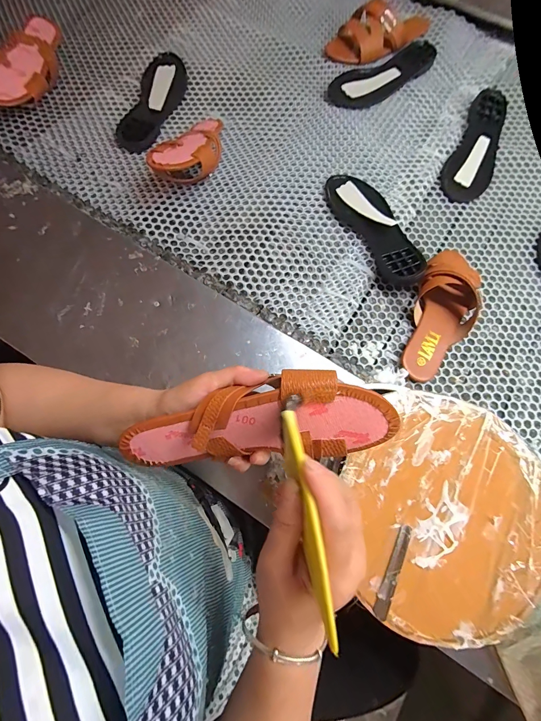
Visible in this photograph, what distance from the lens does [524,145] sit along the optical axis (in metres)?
0.644

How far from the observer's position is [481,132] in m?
0.630

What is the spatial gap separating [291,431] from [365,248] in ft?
1.389

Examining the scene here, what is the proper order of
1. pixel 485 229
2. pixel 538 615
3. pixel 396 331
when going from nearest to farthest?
pixel 538 615 → pixel 396 331 → pixel 485 229

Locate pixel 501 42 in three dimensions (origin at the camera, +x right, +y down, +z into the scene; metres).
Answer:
(0.514, -0.708, 0.714)

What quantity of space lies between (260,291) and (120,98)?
1.764ft

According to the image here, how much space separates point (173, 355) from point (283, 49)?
2.455ft

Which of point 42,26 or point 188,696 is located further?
point 42,26

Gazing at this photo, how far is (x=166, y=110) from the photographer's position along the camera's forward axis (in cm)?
64.2

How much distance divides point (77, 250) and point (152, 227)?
0.411 feet

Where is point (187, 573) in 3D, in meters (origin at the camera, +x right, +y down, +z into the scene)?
(-0.069, 0.179, 0.269)

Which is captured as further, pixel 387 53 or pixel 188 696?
pixel 387 53

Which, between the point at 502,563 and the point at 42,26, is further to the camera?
the point at 42,26

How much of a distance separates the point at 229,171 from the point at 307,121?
20.1cm

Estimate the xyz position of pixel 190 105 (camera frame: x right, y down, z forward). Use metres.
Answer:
(-0.166, -0.530, 0.667)

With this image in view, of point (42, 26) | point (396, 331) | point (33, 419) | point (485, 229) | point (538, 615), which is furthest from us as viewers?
point (42, 26)

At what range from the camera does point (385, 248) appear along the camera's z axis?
538 mm

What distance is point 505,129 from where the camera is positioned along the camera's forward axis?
0.655 meters

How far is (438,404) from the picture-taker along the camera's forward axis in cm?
38.0

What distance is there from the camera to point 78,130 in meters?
0.627

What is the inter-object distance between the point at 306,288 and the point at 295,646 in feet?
1.459

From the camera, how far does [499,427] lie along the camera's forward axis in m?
0.370

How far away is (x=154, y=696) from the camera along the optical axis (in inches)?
7.04
